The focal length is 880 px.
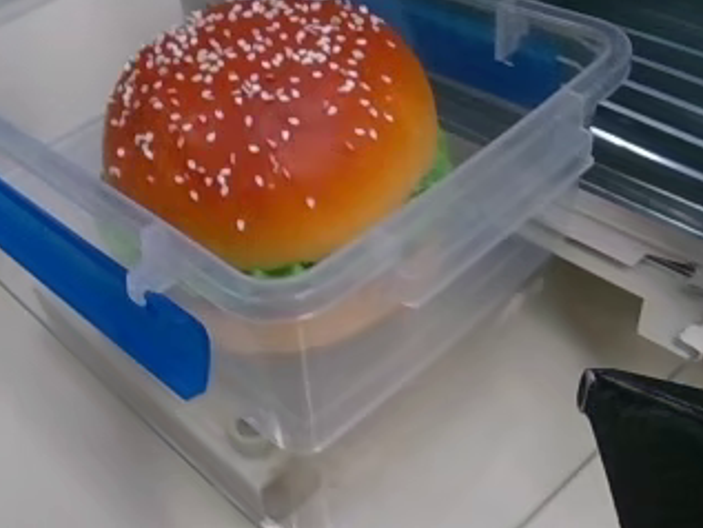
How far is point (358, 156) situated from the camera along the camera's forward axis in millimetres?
223

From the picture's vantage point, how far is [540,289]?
0.30 m

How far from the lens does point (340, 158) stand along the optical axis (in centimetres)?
22.1

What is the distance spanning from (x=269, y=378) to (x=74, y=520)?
0.09 meters

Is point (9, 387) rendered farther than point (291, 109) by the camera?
Yes

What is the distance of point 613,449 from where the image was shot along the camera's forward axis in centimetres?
9.9

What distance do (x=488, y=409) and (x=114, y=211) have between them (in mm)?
132

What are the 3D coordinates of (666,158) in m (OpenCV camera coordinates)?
(0.099, -0.033, 0.297)

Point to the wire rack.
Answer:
[659,61]

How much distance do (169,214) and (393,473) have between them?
0.330ft

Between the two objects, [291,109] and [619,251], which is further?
[619,251]

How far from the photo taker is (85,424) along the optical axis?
280mm

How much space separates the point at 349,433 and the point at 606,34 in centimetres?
13.2

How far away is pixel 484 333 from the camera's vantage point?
0.958 ft

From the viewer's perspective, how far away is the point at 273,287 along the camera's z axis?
18.1 cm

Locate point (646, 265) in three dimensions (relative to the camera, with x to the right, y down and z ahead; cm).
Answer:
(8.6, 0.1, 27.1)

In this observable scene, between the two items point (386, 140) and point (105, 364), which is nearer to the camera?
point (386, 140)

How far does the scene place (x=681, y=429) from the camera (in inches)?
3.31
